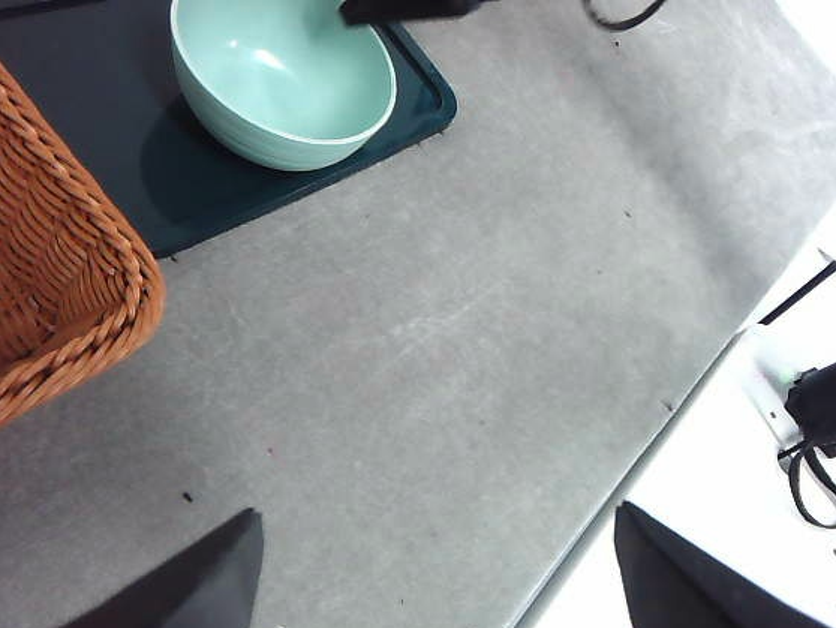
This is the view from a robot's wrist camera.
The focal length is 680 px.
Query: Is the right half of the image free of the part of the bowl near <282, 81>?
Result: yes
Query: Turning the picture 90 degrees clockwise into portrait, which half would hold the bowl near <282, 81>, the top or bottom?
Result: top
